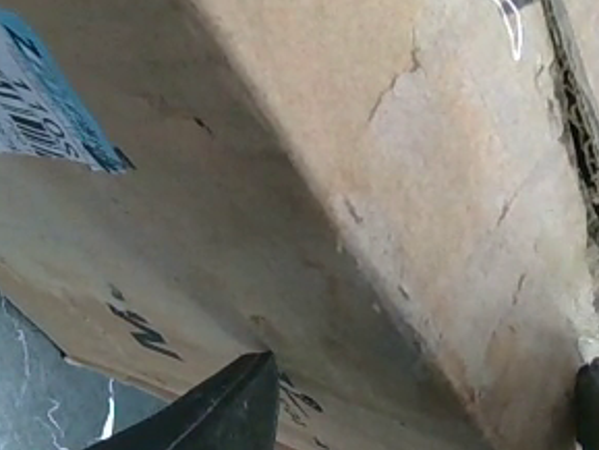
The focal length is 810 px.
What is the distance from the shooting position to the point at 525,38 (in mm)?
112

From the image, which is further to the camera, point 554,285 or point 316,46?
point 554,285

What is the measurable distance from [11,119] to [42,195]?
2.7 cm

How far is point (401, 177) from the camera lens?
0.331ft

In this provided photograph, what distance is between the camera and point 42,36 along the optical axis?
113 mm

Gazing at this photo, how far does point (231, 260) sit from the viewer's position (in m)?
0.13

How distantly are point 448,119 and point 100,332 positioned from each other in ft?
0.51

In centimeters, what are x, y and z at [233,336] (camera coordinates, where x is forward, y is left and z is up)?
(15.7, 1.2, -2.1)

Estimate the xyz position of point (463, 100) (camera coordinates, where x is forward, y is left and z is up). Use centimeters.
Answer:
(10.6, -2.2, 1.7)

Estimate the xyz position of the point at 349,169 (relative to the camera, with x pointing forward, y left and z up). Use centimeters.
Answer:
(9.6, -0.6, 0.7)

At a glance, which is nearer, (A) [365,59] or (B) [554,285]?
(A) [365,59]

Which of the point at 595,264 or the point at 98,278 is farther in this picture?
the point at 98,278

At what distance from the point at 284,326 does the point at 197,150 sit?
0.04 metres

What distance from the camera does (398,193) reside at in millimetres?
101

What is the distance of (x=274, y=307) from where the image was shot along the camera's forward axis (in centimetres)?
13.1

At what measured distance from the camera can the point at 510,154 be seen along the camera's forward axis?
0.374 feet

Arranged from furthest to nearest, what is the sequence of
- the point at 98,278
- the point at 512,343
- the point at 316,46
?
the point at 98,278, the point at 512,343, the point at 316,46

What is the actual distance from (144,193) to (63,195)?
3.6 centimetres

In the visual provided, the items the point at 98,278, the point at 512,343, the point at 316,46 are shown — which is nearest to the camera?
the point at 316,46

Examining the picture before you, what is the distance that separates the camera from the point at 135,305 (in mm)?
188

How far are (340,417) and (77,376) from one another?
0.591 ft

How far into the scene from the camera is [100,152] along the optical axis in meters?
0.13

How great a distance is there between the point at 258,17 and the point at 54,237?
117 millimetres
